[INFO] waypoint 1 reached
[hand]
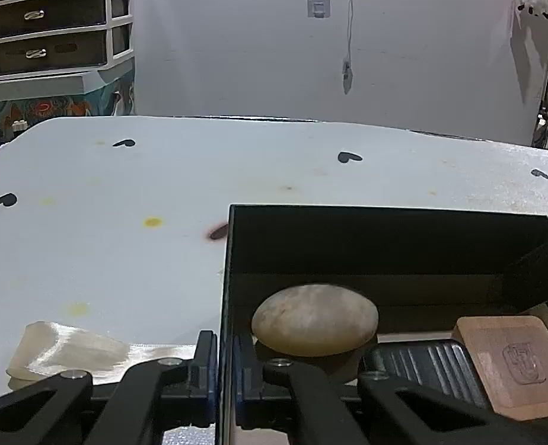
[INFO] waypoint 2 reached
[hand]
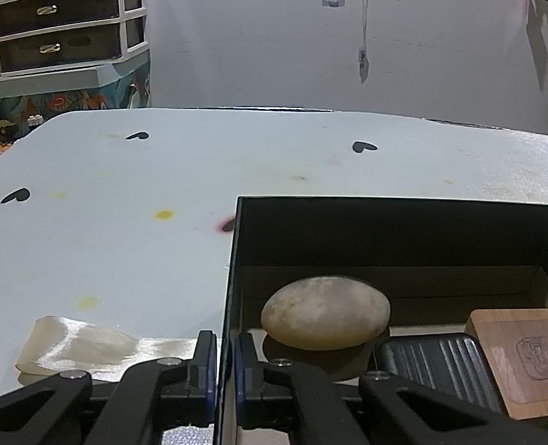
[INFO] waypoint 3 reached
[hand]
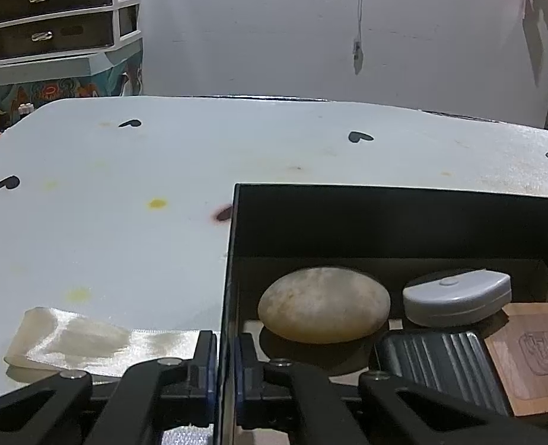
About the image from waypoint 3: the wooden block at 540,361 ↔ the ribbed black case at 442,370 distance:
64 millimeters
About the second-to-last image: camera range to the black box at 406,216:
228 millimeters
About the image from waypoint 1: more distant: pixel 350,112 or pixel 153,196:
pixel 350,112
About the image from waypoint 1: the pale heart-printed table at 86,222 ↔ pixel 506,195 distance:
406 millimeters
